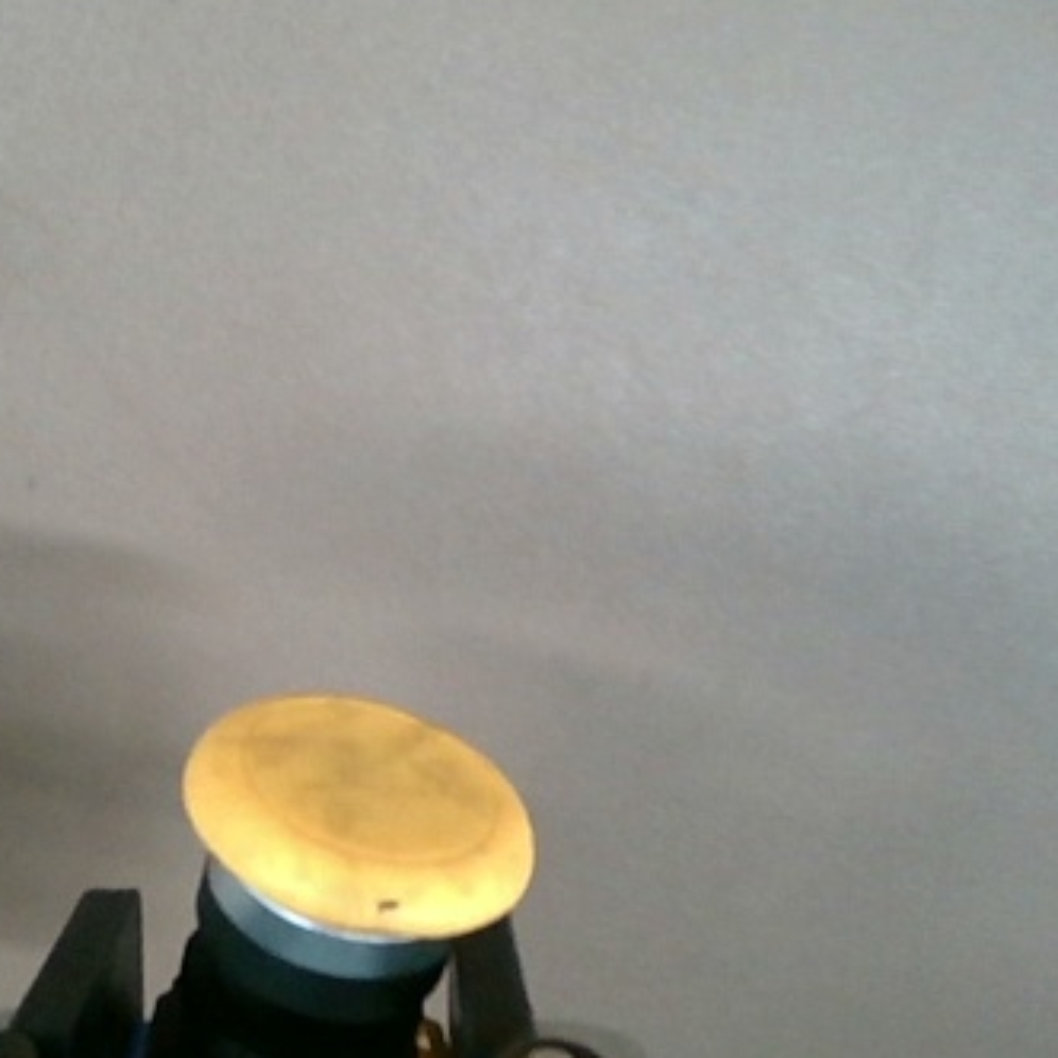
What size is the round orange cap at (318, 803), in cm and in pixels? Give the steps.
Physical span: about 3.7 cm
Edges: (190, 761), (531, 875)
Span in pixels = sqrt((531 - 190)^2 + (875 - 761)^2) = 360 px
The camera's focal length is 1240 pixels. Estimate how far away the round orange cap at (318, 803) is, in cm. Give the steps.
Distance = focal length * physical span / span in pixels = 1240 * 3.7 / 360 = 12.7 cm
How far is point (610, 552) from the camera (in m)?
0.24
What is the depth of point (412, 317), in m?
0.23
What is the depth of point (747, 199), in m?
0.23
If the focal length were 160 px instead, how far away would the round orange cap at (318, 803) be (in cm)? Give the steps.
Distance = focal length * physical span / span in pixels = 160 * 3.7 / 360 = 1.6 cm
